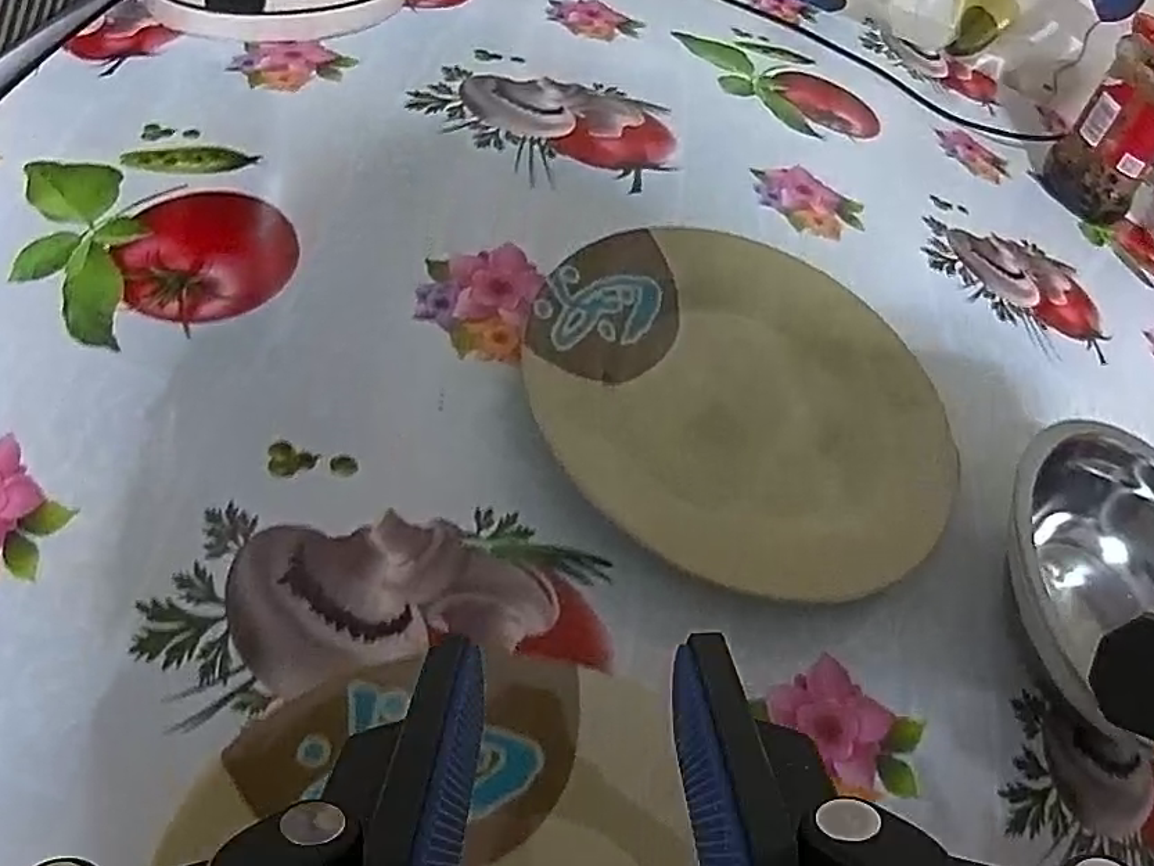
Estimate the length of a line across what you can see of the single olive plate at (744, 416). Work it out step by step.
Physical size ~ 14.7 cm
Opposite edges: (546, 280), (934, 549)
Size in pixels = sqrt((934 - 546)**2 + (549 - 280)**2) = 472 px
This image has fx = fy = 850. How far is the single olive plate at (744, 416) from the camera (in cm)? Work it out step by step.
Depth = focal length * physical size / size in pixels = 850 * 14.7 / 472 = 26.5 cm
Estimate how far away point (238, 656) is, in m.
0.19
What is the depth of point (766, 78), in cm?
44.5
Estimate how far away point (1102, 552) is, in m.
0.27
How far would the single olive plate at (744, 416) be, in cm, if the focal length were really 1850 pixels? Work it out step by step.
Depth = focal length * physical size / size in pixels = 1850 * 14.7 / 472 = 57.6 cm
